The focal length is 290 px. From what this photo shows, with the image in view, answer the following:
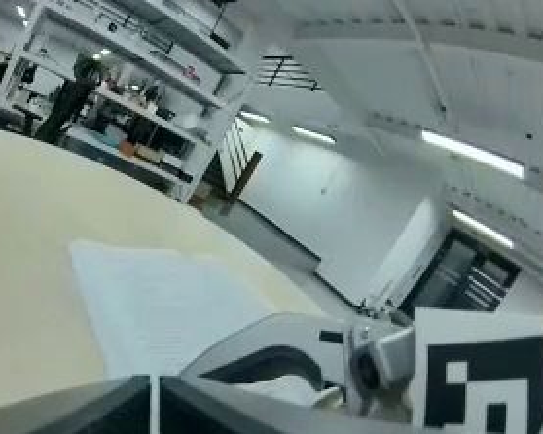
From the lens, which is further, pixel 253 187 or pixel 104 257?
pixel 253 187

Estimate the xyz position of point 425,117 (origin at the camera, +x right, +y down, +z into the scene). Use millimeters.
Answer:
(2050, -1263, 3880)

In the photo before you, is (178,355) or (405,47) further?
(405,47)

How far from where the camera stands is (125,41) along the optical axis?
189.3 cm

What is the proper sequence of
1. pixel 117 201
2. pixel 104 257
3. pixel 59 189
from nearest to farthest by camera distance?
pixel 104 257 → pixel 59 189 → pixel 117 201

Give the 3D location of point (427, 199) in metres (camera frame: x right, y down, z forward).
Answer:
(2.569, -0.294, 4.977)

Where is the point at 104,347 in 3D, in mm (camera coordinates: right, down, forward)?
(-125, 105, 190)

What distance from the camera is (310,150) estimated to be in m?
6.112

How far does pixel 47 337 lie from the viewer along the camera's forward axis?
0.160m

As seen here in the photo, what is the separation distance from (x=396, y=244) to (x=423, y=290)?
2257 millimetres

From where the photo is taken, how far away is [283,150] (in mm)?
6217

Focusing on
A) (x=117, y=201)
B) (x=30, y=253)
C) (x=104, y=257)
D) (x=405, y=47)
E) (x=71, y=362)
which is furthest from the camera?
(x=405, y=47)

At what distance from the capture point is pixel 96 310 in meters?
0.220

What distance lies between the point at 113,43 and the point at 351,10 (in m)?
2.213

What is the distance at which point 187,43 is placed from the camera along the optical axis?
2.539 meters

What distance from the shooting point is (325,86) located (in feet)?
13.264

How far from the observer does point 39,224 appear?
0.278 metres

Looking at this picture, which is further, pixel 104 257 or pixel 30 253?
pixel 104 257

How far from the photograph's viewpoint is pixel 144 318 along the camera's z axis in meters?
0.256

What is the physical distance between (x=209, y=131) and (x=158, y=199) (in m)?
2.198

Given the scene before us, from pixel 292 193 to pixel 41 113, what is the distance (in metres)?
4.954

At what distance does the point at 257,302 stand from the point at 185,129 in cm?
241.4

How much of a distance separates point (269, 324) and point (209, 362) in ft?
0.139
